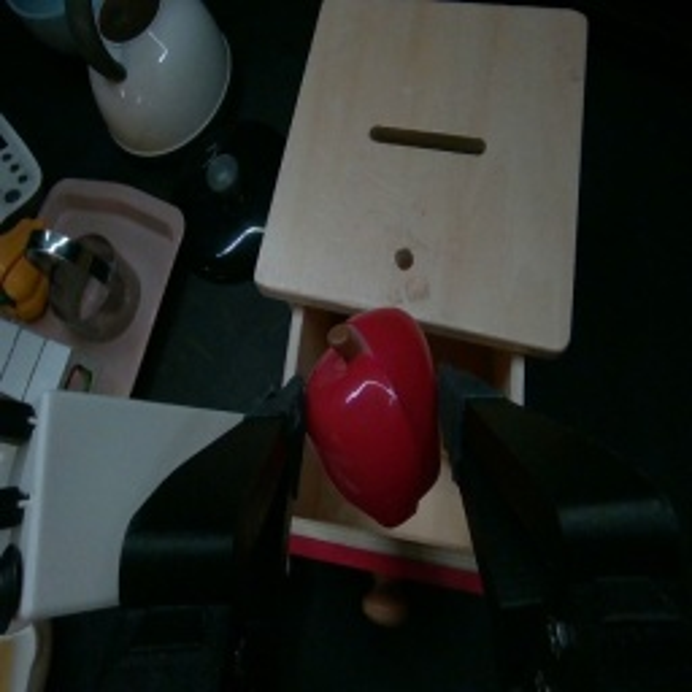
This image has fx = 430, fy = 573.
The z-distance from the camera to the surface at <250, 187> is 36.8 cm.
